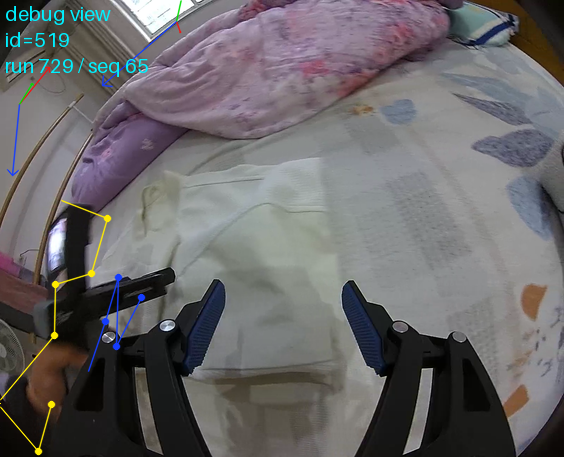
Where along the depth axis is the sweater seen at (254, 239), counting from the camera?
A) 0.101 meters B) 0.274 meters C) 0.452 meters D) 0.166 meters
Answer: B
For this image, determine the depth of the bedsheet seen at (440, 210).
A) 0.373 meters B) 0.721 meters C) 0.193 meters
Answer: C
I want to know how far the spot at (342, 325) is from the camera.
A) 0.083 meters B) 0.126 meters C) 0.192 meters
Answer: C
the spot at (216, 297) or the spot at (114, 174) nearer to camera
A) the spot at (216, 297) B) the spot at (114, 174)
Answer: A
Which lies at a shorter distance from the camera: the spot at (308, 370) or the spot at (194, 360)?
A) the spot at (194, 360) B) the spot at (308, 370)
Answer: A
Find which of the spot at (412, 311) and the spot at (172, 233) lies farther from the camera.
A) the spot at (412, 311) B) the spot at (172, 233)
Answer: B
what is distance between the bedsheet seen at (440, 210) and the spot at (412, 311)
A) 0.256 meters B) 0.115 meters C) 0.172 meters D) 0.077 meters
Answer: B
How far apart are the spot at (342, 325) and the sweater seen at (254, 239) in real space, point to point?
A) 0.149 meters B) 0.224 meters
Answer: A
